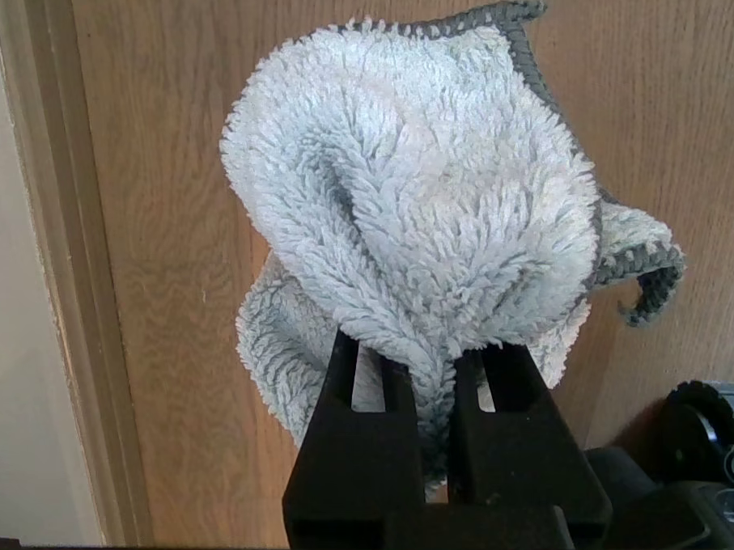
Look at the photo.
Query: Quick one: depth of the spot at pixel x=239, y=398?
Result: Approximately 57.0 cm.
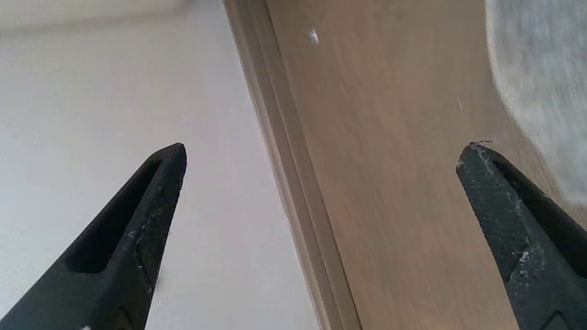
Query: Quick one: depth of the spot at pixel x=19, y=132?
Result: Approximately 51.9 cm.
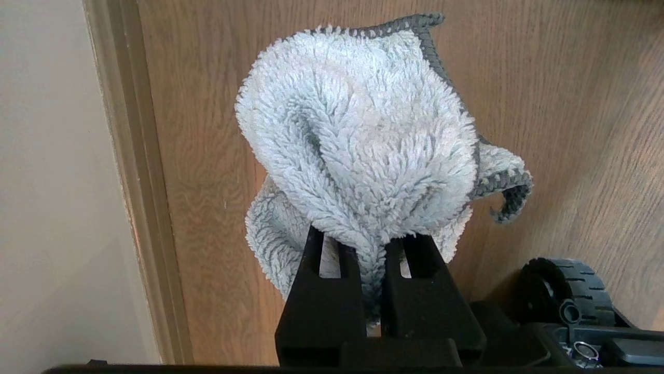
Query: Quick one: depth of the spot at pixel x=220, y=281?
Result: Approximately 58.1 cm.
